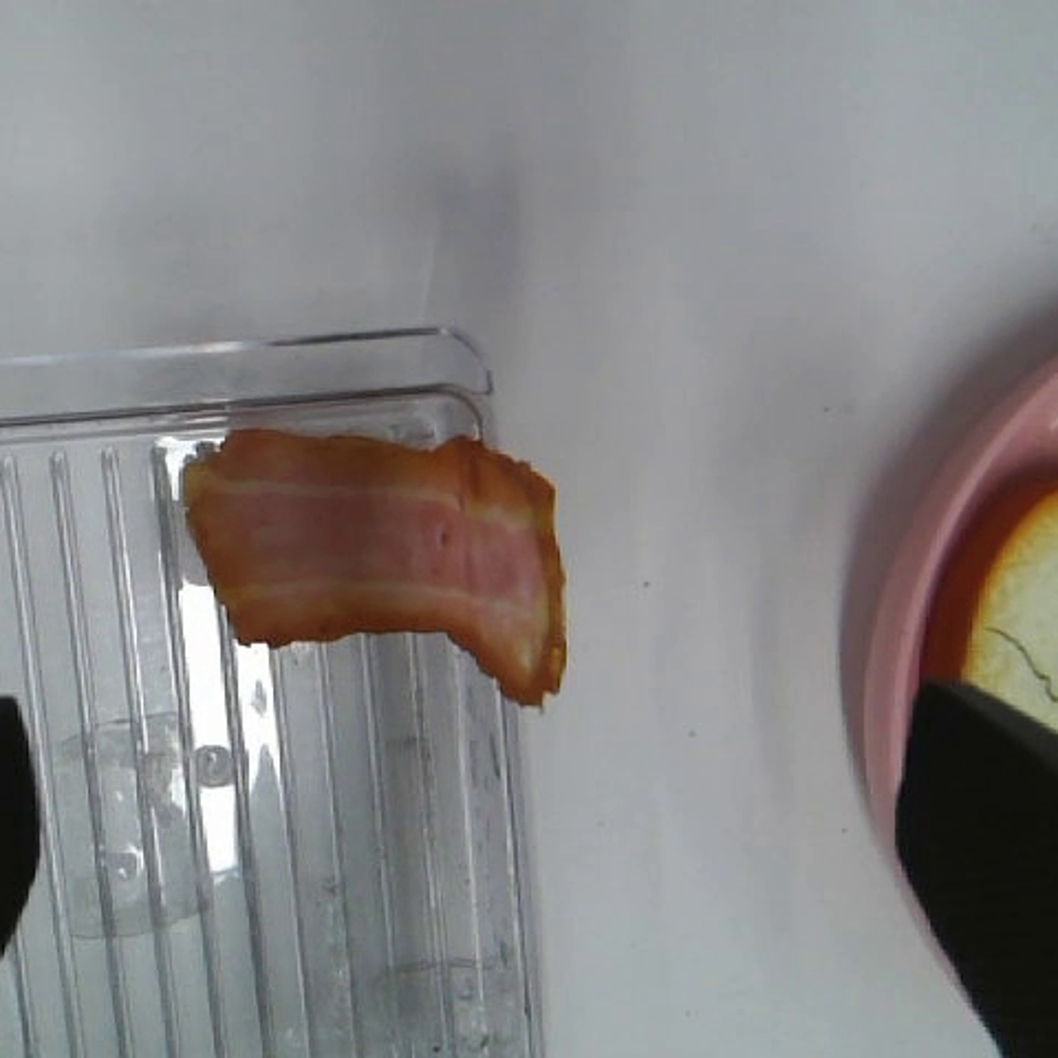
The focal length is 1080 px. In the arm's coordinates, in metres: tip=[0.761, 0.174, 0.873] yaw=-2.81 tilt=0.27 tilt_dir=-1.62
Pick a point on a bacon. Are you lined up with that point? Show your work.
Bacon: pixel (331, 538)
Where the gripper would land: (396, 554)
Offset right in the image ≈ -0.015 m
Offset up in the image ≈ 0.003 m
Image right, in the arm's axes = (cos(yaw), sin(yaw)) = (cos(-2.81), sin(-2.81)) = (-0.946, -0.326)
Image up, in the arm's axes = (-sin(yaw), cos(yaw)) = (0.326, -0.946)
Move = offset right × image right + offset up × image up = -0.015 × (-0.946, -0.326) + 0.003 × (0.326, -0.946) = (0.015, 0.002) m
New position = tip + move = (0.761, 0.174) + (0.015, 0.002) = (0.776, 0.176) m
Length of the move = √(0.015² + 0.002²) = 0.015 m
Lined up (within 0.02 m)? 0.015 < 0.02, so yes
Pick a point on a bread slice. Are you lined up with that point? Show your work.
Bread slice: pixel (1048, 600)
Where the gripper would land: (396, 554)
Offset right in the image ≈ 0.150 m
Offset up in the image ≈ -0.007 m
Image right, in the arm's axes = (cos(yaw), sin(yaw)) = (cos(-2.81), sin(-2.81)) = (-0.946, -0.326)
Image up, in the arm's axes = (-sin(yaw), cos(yaw)) = (0.326, -0.946)
Move = offset right × image right + offset up × image up = 0.150 × (-0.946, -0.326) + (-0.007) × (0.326, -0.946) = (-0.144, -0.042) m
New position = tip + move = (0.761, 0.174) + (-0.144, -0.042) = (0.617, 0.132) m
Length of the move = √((-0.144)² + (-0.042)²) = 0.150 m
Lined up (within 0.02 m)? 0.150 ≥ 0.02, so no
